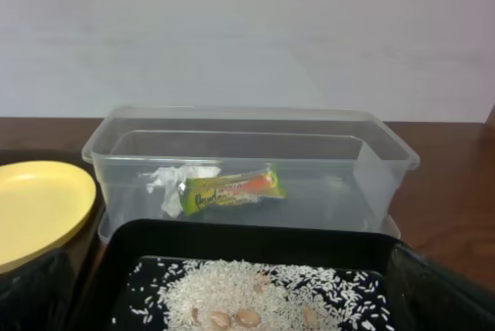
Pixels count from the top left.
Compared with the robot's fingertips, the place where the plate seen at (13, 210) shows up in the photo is higher.
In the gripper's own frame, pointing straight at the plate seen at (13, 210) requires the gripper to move down.
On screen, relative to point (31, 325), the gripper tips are higher.
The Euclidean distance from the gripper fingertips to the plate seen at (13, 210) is 37 centimetres.
